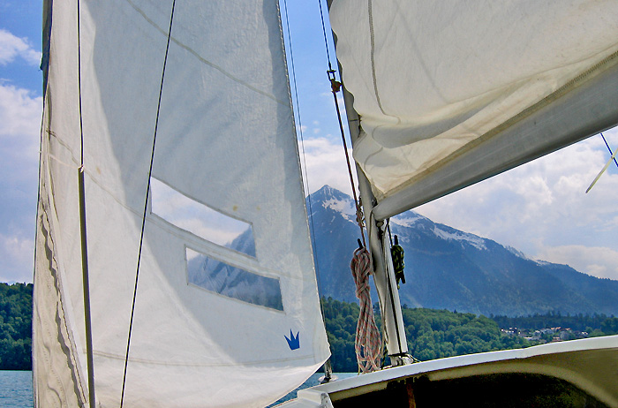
Lengthwise, the coiled rope at [365, 315] comes in at around 1.6 feet.
The Euclidean distance from the coiled rope at [365, 315] to the mast at [379, 253] measures 0.8 feet.
